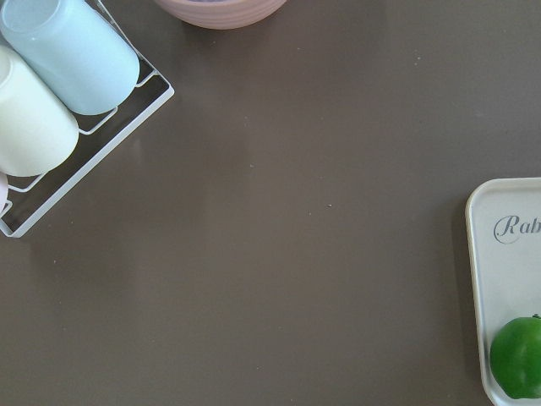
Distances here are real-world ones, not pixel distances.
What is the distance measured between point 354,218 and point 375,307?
8.8 centimetres

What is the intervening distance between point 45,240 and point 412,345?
0.382 metres

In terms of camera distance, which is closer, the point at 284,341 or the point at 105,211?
the point at 284,341

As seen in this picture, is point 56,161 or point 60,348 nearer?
point 56,161

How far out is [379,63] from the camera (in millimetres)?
417

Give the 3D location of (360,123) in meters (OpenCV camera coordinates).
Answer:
(0.093, -0.085, 0.409)

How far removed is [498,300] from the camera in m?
0.376

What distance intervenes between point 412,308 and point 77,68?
1.168ft

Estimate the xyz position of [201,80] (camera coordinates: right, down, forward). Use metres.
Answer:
(-0.075, -0.134, 0.423)

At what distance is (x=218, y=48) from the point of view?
0.428 meters

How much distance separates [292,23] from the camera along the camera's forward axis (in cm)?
42.8

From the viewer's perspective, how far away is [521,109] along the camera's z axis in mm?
404

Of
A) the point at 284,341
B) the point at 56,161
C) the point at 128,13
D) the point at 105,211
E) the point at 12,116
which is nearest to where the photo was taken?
the point at 12,116

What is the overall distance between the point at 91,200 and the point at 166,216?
81 millimetres

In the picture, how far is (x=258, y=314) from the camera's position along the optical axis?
38.5 cm

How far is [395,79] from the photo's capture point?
1.359 feet

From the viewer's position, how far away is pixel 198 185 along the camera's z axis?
406 mm

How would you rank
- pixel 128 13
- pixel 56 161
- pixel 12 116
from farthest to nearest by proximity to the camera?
pixel 128 13 > pixel 56 161 > pixel 12 116

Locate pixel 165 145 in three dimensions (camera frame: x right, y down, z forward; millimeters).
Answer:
(-111, -63, 414)

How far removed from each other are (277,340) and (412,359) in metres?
0.129

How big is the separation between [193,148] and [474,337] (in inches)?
13.12

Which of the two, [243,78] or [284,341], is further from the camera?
[243,78]

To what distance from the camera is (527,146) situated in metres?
0.398
